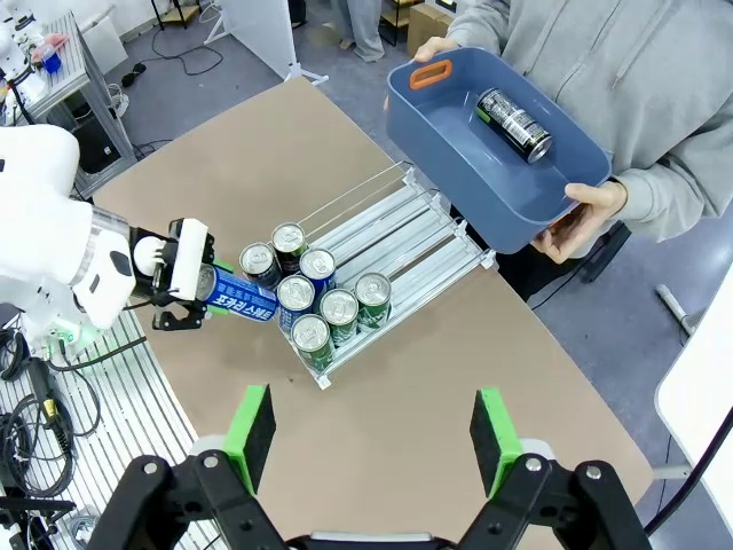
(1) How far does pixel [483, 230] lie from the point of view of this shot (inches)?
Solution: Around 20.1 in.
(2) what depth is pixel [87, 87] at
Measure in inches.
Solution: It's roughly 50.2 in from the lens.
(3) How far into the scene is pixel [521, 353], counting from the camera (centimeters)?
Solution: Pixel [521, 353] sits about 67.4 cm away.
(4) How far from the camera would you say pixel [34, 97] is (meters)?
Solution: About 1.131 m.
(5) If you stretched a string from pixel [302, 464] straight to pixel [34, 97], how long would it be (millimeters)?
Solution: Roughly 1677 mm.
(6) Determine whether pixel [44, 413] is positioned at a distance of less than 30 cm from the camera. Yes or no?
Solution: no
